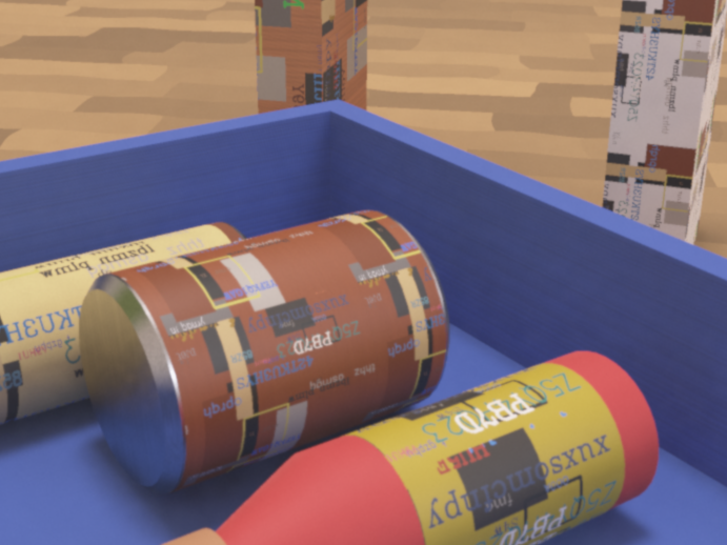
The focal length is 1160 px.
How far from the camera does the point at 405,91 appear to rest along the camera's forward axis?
85.6 centimetres

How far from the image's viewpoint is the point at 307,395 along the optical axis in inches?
14.68

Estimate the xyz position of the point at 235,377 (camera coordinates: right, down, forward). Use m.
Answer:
(-0.039, 0.032, 0.356)

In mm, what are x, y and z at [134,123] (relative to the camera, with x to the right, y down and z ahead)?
(-153, -100, 778)

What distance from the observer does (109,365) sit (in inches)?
14.87

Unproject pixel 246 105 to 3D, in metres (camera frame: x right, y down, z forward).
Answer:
(-0.082, -0.117, 0.818)

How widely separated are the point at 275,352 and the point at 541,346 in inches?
5.24

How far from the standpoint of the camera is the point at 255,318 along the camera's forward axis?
1.193 feet

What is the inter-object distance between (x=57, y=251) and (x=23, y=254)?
0.014 m

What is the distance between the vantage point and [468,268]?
0.482 meters

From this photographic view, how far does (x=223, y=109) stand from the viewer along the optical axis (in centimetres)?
80.8

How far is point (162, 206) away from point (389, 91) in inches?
14.91

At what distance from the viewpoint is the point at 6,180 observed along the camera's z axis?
0.463 meters

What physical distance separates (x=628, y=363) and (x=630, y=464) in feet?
0.233

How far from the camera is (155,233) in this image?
51.0cm

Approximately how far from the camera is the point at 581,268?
42.5 cm
